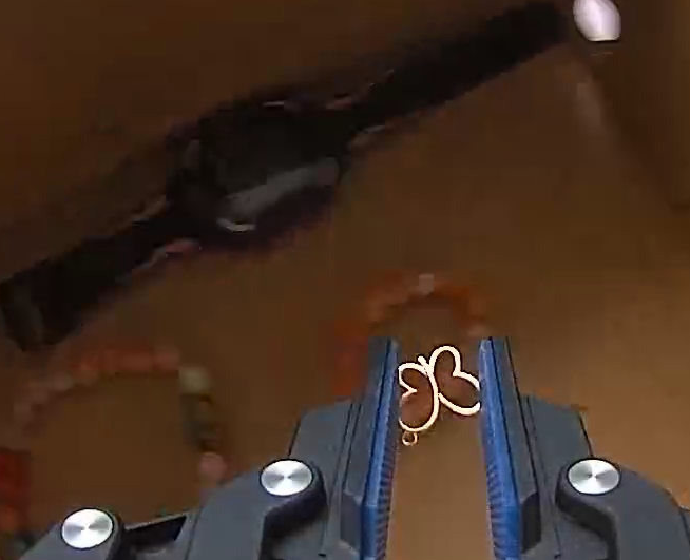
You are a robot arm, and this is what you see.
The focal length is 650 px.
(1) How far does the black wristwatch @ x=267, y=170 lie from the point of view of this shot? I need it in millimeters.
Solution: 208 millimeters
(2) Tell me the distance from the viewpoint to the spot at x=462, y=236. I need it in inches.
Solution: 9.1 inches
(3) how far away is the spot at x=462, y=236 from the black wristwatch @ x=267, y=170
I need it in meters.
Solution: 0.074 meters
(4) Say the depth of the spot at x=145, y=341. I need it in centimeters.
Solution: 21.1 centimeters
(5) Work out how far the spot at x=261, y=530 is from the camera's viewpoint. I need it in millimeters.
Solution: 88 millimeters
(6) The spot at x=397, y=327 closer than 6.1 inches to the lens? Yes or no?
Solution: no
